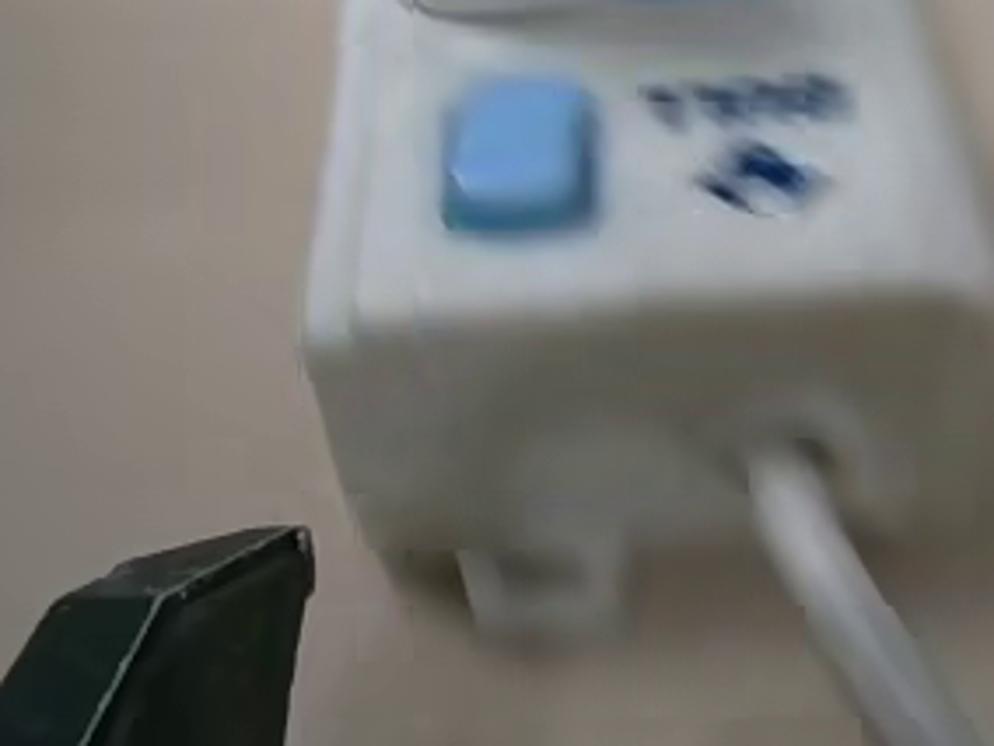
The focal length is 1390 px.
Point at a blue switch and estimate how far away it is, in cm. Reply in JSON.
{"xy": [509, 148], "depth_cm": 11.9}
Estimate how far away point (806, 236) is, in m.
0.115
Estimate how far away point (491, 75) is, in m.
0.130
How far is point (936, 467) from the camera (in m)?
0.127
